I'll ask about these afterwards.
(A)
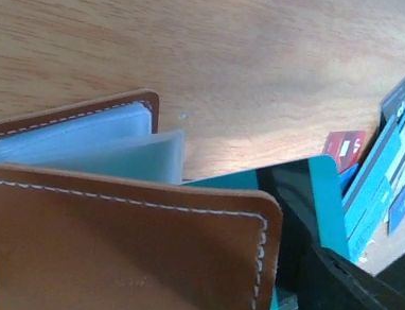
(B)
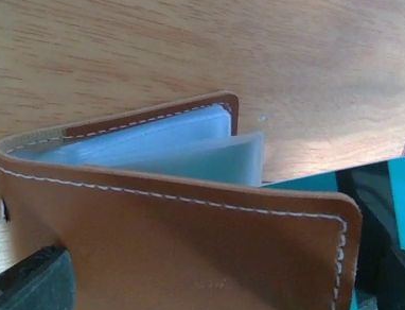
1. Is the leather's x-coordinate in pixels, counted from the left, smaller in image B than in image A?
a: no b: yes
a
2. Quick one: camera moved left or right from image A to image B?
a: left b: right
a
